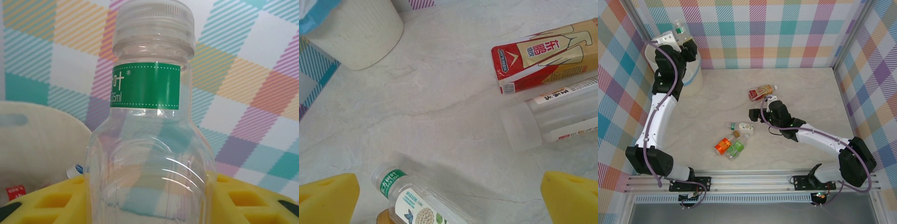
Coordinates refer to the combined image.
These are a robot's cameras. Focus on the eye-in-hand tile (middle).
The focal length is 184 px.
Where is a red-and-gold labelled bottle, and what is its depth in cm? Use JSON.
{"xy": [542, 56], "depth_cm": 23.1}
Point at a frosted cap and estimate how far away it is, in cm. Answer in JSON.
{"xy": [522, 127], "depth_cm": 20.8}
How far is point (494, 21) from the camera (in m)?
0.392
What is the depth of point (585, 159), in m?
0.212
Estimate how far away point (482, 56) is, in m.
0.355
